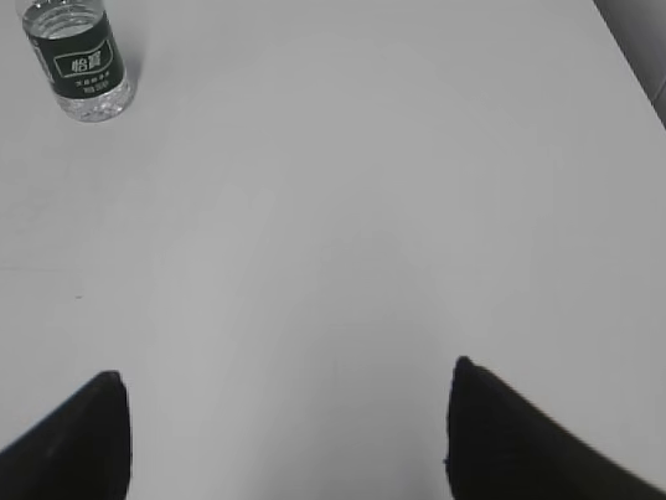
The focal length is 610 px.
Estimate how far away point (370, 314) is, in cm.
38.0
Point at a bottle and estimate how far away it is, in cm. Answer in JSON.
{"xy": [79, 56], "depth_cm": 44.9}
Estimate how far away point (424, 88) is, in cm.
50.5
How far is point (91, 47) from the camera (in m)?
0.449
